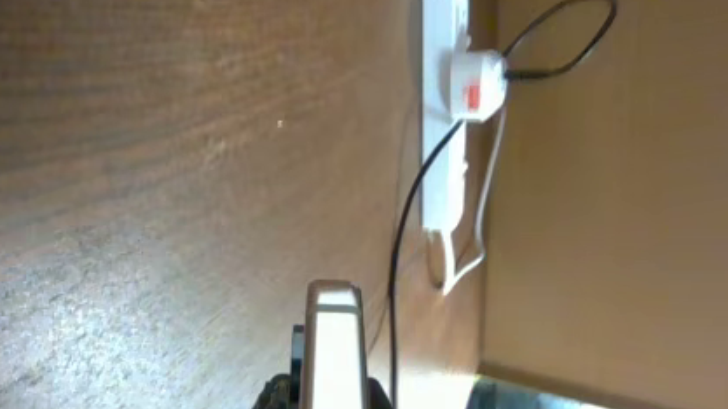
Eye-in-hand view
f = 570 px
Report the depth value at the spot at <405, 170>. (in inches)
That's 17.2 inches.
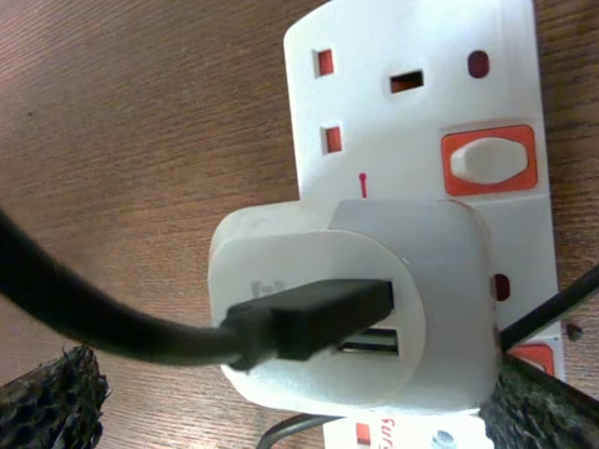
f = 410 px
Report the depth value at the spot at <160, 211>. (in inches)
That's 7.3 inches.
